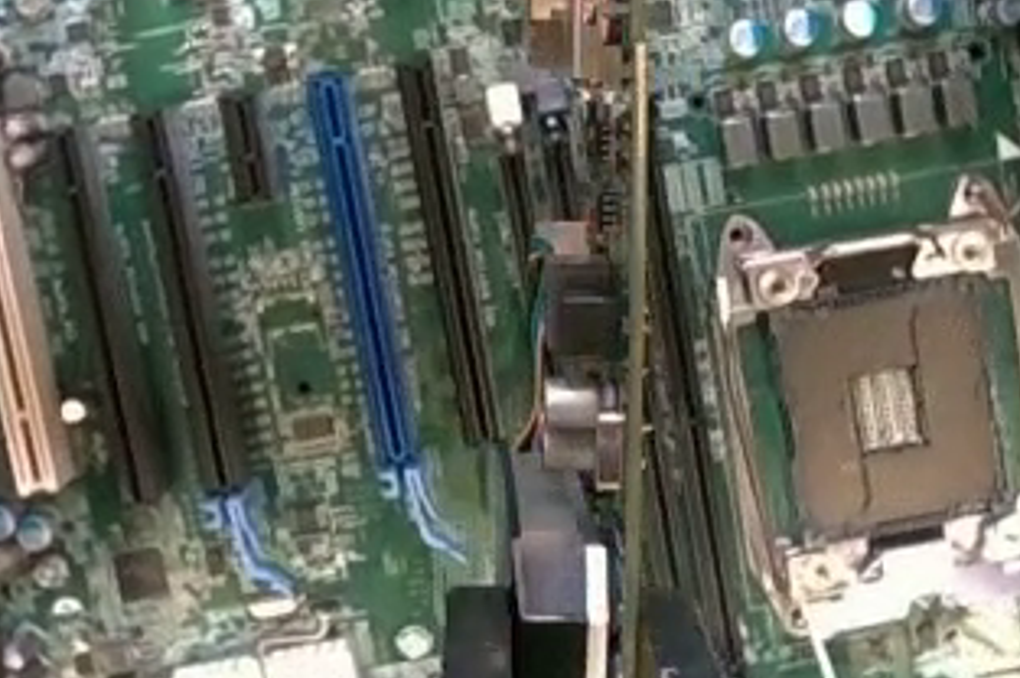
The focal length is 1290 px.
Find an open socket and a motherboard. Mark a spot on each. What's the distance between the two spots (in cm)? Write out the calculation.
Open socket: at (891, 412), depth ≈ 30.3 cm
Motherboard: at (278, 363), depth ≈ 30.2 cm
Difference in the image plane ≈ 14.5 cm
Depth difference = 30.3 - 30.2 = 0.1 cm
Straight-line distance = √(difference in the image plane² + depth difference²) = √(14.5² + 0.1²) = 14.5 cm
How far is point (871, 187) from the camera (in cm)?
29.9
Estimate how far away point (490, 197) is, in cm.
29.9
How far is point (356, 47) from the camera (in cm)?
29.6
